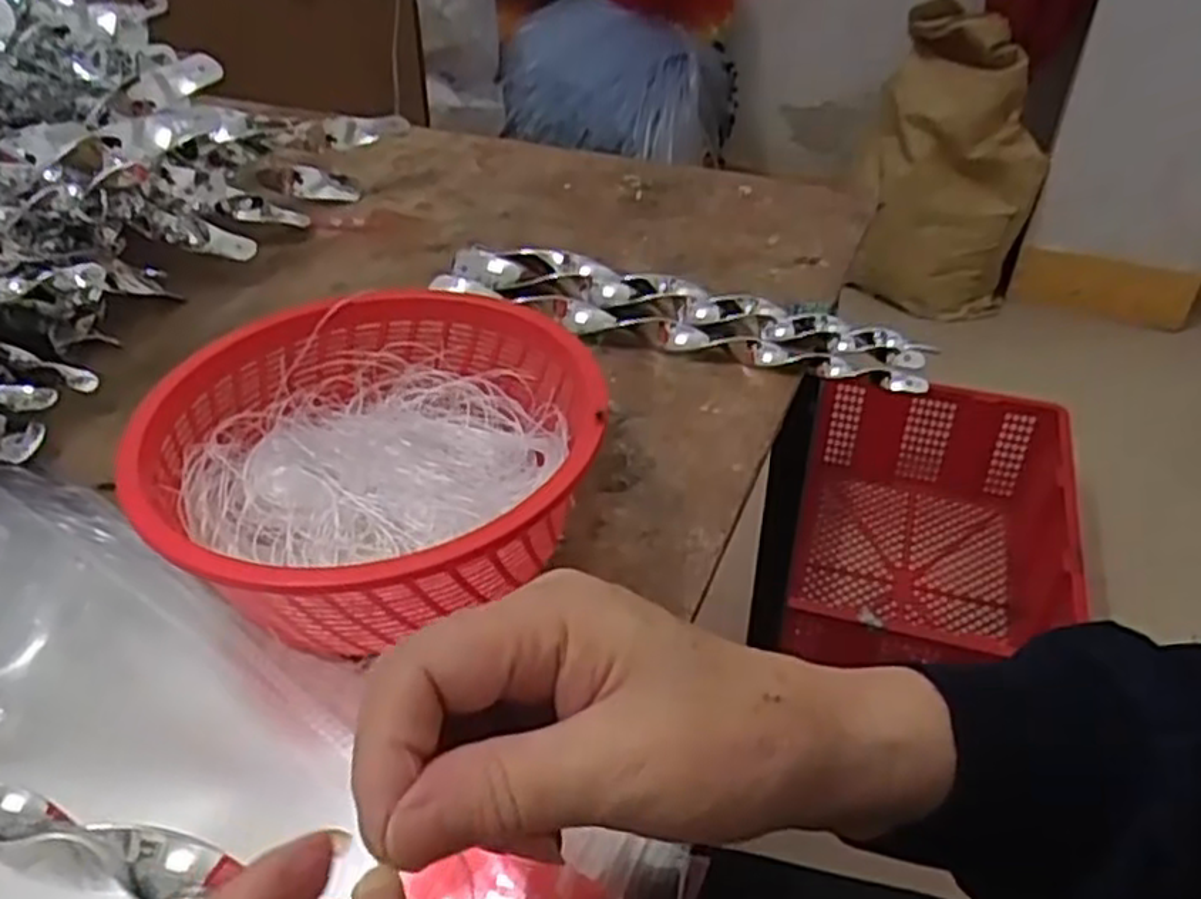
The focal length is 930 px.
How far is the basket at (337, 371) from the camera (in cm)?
38.7
